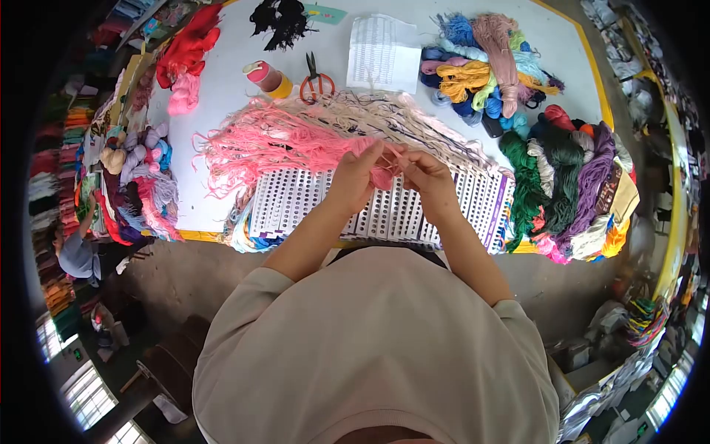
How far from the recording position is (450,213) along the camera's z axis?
325 mm

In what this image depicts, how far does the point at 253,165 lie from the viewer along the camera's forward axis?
65.9cm

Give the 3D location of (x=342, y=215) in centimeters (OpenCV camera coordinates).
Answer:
(-4.3, -2.3, 33.6)

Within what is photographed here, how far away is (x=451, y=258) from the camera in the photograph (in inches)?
13.75

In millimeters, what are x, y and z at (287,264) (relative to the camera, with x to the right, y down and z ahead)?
(-132, 52, 338)

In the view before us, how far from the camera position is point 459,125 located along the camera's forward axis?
600mm

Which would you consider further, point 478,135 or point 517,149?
point 478,135

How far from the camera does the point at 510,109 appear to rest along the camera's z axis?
1.619 ft

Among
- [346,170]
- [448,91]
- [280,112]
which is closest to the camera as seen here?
[346,170]

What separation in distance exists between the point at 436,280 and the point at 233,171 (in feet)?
2.422

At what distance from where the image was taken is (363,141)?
0.333 metres

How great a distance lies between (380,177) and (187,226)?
929 millimetres

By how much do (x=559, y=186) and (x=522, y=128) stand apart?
212 mm

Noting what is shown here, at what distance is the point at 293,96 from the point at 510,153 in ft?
2.273

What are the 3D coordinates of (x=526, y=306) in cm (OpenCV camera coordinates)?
(136.1, 65.8, 156.9)

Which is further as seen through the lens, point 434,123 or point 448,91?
point 434,123

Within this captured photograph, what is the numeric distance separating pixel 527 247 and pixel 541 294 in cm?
132.4

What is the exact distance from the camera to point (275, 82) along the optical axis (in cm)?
52.1

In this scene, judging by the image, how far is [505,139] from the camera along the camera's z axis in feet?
1.906

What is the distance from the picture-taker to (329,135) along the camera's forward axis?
0.614m

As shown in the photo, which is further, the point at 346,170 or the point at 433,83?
the point at 433,83

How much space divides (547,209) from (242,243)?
3.228 feet

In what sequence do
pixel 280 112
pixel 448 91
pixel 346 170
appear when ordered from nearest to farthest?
pixel 346 170 < pixel 448 91 < pixel 280 112
